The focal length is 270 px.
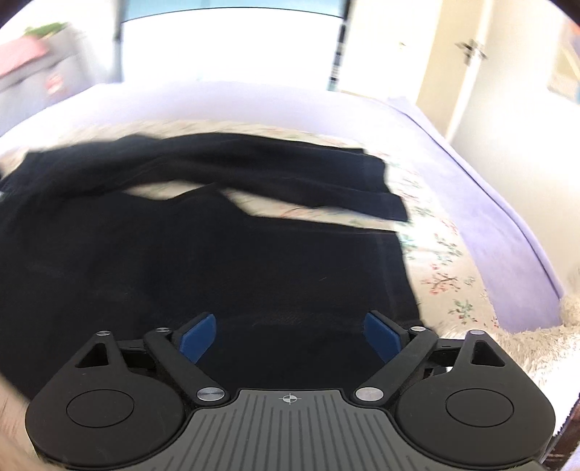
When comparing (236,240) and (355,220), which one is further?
(355,220)

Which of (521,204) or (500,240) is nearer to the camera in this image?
(500,240)

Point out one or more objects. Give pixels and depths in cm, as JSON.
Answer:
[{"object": "floral sheet", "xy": [442, 254], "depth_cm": 33.4}, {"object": "pants", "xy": [218, 261], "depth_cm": 25.3}]

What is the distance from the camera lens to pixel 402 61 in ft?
6.918

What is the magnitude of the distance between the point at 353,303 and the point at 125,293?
0.686ft

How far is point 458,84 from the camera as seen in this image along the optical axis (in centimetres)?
127.1

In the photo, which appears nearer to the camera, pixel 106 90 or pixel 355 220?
pixel 355 220

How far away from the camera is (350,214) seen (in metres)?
0.344

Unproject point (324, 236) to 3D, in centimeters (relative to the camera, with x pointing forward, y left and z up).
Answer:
(30.1, -3.5, 1.8)

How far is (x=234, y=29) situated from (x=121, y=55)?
3.051 feet

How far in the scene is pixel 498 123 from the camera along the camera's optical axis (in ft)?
3.538

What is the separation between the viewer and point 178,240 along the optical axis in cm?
26.3

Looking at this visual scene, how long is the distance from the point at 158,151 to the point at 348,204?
0.944 ft

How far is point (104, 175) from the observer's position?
31.1 cm

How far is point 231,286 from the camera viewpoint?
0.772 ft

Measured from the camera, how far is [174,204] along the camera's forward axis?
0.972 feet

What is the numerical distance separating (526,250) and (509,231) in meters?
0.053

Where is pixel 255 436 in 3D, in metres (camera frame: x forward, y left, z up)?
(0.045, 0.008, -0.036)
